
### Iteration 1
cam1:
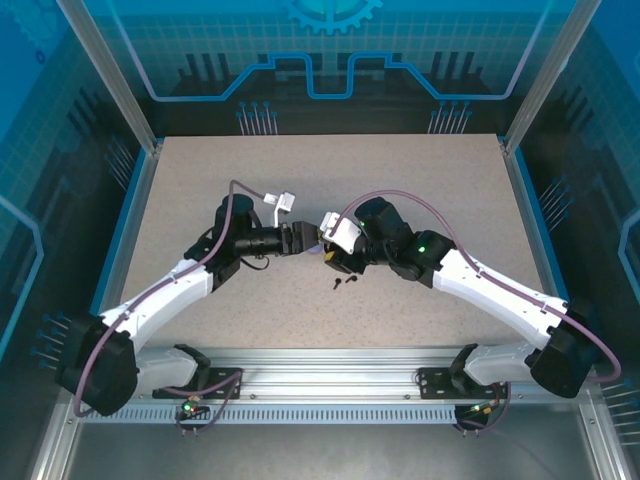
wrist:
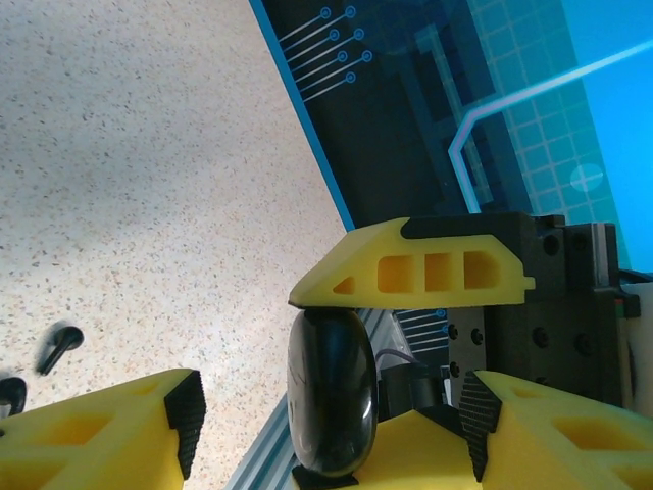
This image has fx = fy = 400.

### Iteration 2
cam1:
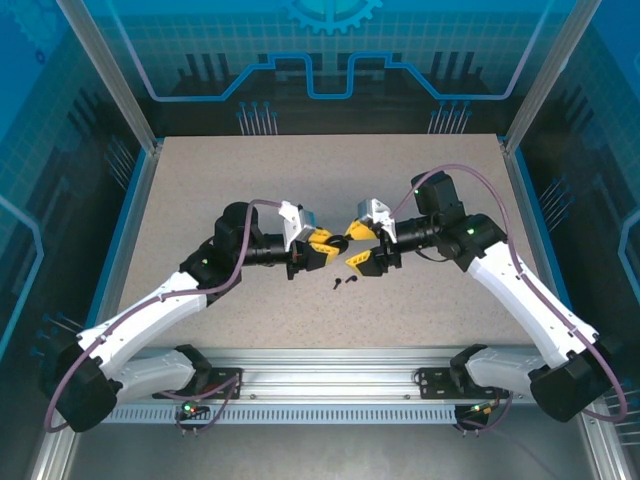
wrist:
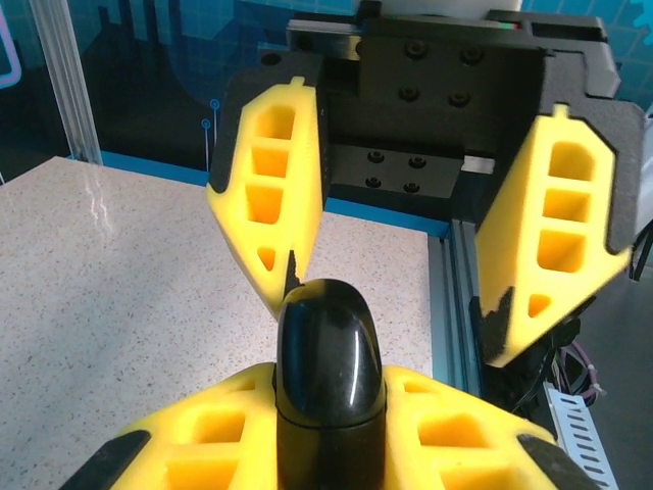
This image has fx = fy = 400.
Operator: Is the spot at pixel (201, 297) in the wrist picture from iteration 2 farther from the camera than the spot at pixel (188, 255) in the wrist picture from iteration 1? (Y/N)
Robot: Y.
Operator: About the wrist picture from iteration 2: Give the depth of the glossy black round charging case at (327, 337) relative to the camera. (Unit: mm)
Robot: Around 70 mm.
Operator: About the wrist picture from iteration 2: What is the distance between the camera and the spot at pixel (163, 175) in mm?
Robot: Around 757 mm.
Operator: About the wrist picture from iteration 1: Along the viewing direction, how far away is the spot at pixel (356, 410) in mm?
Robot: Around 99 mm.
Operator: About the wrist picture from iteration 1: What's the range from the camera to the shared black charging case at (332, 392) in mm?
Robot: Around 98 mm.
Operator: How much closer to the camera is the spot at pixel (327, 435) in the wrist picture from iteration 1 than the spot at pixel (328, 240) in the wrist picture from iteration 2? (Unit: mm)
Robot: 534 mm.
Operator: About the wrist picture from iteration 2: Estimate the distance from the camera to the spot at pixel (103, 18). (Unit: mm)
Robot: Around 650 mm.
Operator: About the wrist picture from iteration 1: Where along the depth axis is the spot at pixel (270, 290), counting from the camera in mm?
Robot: Around 465 mm.
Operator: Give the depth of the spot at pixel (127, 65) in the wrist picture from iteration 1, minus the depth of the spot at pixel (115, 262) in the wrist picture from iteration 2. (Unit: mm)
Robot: -163 mm.
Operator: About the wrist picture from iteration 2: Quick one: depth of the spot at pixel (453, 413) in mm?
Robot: Around 67 mm.
